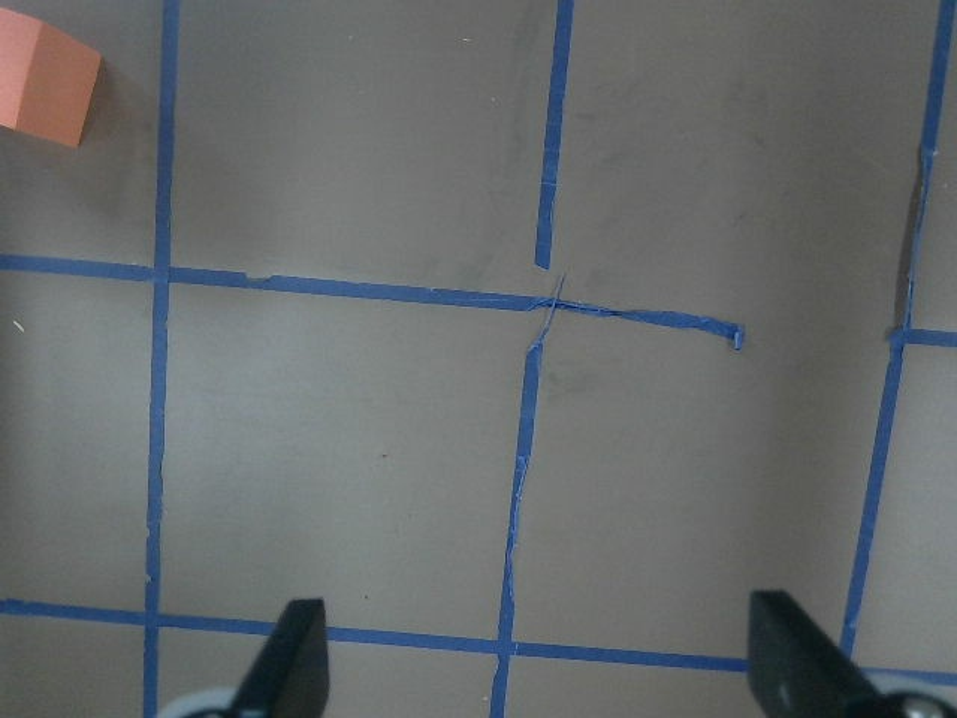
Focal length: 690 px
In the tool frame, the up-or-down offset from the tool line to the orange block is 19.7 centimetres up.
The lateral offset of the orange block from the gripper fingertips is 25.9 centimetres to the left.
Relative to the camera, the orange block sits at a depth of 39.0 centimetres.
